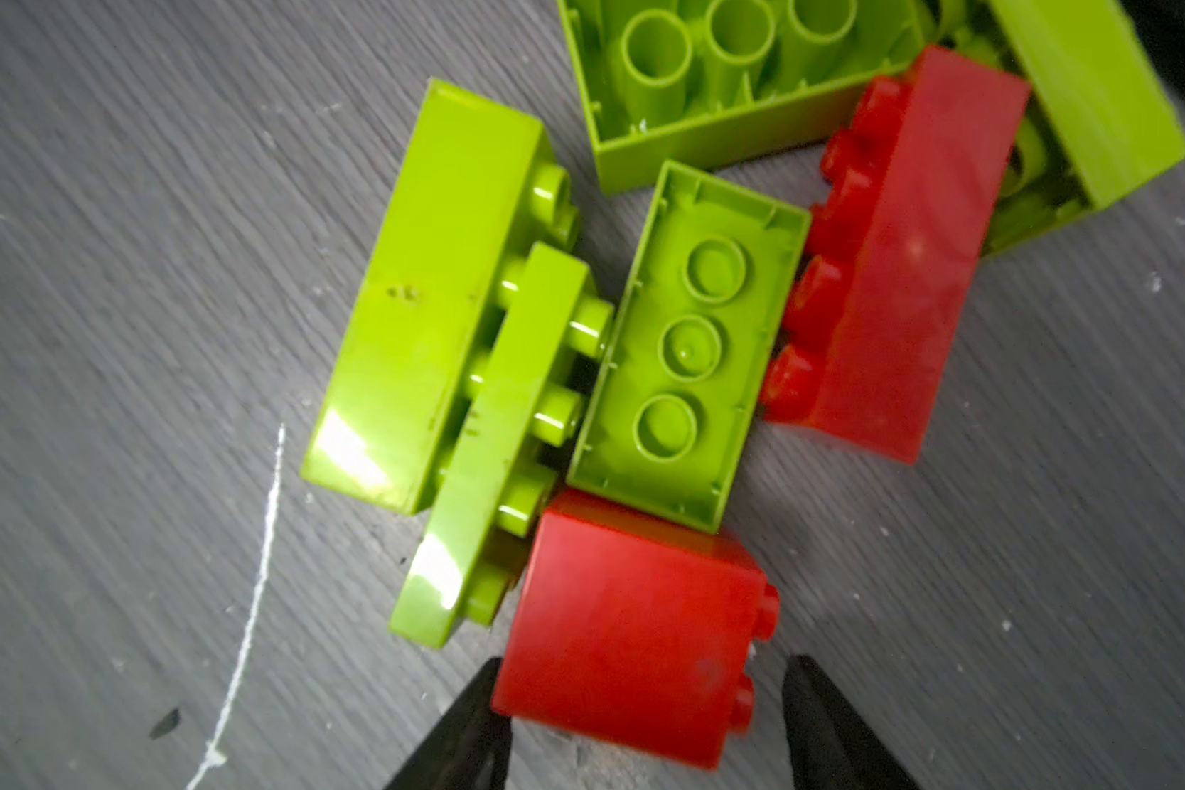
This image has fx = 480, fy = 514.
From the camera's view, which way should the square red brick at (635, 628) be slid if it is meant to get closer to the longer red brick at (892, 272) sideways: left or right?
Right
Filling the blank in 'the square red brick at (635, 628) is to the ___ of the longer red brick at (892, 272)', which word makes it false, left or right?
Right
